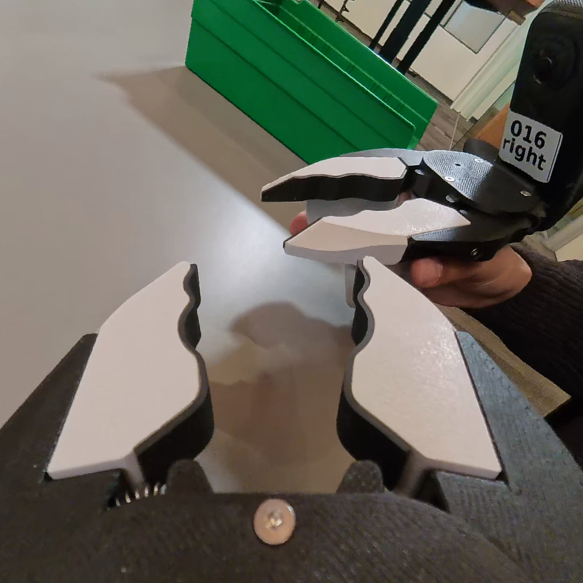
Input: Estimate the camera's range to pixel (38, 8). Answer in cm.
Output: Pixel (38, 8) has a depth from the camera of 33.1 centimeters.
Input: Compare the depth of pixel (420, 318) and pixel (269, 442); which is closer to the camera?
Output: Between pixel (269, 442) and pixel (420, 318), the nearer to the camera turns out to be pixel (420, 318).
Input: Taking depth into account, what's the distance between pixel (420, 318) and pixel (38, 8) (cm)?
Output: The Euclidean distance from pixel (420, 318) to pixel (38, 8) measures 47.0 centimeters.
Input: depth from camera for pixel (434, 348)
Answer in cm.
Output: In camera coordinates, pixel (434, 348) has a depth of 8.5 centimeters.
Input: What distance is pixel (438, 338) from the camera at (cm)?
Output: Pixel (438, 338) appears at a camera distance of 8.8 centimeters.
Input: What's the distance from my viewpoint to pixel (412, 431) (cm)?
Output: Pixel (412, 431) lies at roughly 6.7 centimeters from the camera.
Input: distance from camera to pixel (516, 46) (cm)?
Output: From where the picture was taken, pixel (516, 46) is about 475.7 centimeters away.
